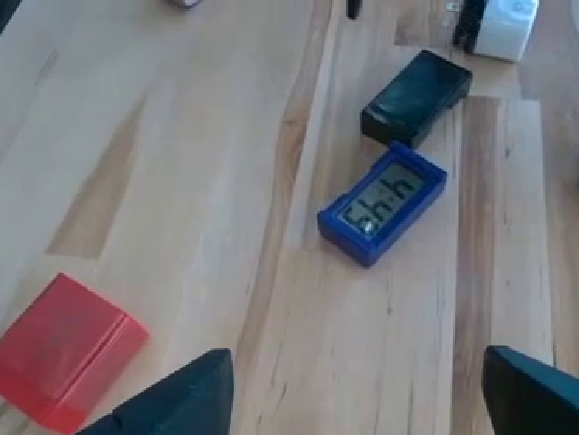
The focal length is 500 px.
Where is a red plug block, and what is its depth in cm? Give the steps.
Pixel: (59, 350)
Opposite edges: (19, 319), (108, 389)
Size in pixels = sqrt((108 - 19)^2 + (389 - 319)^2) = 113 px
Physical size: about 4.9 cm
Distance from the camera = focal length * physical size / size in pixels = 500 * 4.9 / 113 = 21.7 cm
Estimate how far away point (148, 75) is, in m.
0.321
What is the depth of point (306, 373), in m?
0.229
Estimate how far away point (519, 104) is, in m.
0.291
